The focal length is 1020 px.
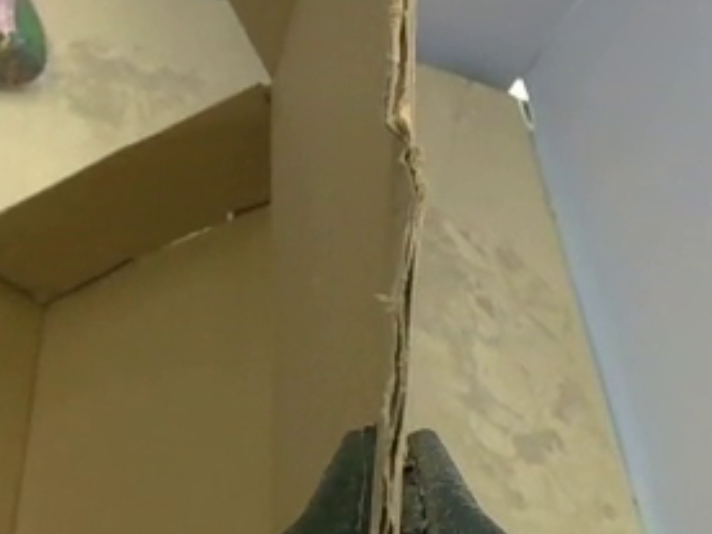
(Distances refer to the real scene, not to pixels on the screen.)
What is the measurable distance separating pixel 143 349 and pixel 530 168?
0.552 metres

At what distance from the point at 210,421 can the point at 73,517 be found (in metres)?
0.077

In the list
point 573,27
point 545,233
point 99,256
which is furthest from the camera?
point 573,27

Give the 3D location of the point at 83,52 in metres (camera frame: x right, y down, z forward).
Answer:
(-0.199, -0.156, 0.764)

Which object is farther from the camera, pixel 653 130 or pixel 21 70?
pixel 653 130

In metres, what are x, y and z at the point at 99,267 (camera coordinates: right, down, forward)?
(-0.124, 0.001, 0.495)

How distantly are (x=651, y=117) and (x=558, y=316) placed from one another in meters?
0.182

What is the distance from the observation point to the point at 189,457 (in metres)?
0.414

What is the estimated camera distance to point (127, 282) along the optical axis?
0.490 metres

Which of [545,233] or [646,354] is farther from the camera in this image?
[545,233]

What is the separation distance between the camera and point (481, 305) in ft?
2.597

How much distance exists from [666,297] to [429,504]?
0.706m

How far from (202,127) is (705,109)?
49.2cm

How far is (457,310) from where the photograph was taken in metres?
0.776

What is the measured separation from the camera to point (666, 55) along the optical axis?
0.838m

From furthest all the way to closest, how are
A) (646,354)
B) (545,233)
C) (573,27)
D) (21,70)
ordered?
(573,27) → (545,233) → (646,354) → (21,70)

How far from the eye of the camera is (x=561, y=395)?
2.522ft

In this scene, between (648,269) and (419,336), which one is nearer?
(419,336)

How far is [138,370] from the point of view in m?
0.458

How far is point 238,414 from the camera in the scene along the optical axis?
412mm

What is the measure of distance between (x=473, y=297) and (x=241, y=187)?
0.374m

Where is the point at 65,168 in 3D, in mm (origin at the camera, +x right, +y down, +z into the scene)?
(-193, -64, 690)

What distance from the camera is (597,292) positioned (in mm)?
852
